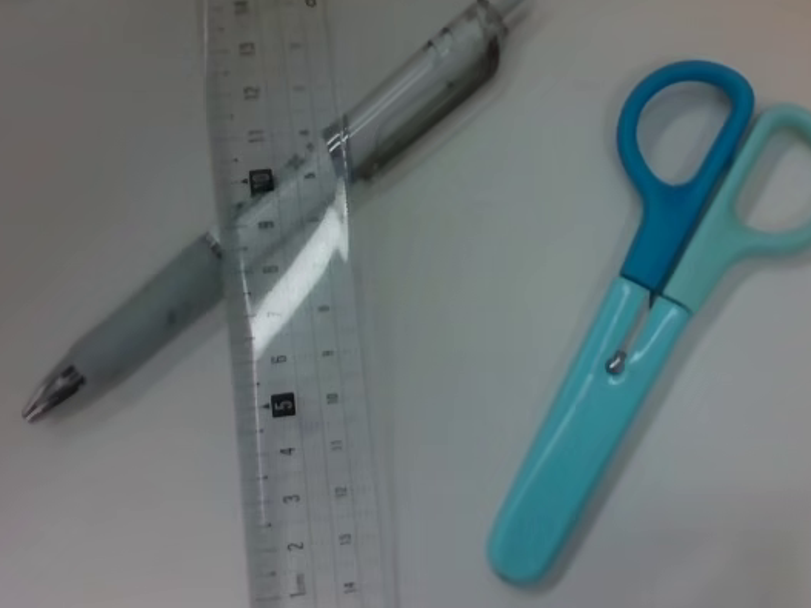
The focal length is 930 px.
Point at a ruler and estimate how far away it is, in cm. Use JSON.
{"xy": [311, 494], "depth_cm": 20.1}
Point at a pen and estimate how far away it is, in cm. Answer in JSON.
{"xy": [454, 63], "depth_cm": 21.5}
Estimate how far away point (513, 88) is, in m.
0.22
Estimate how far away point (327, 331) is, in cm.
20.7
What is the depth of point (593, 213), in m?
0.21
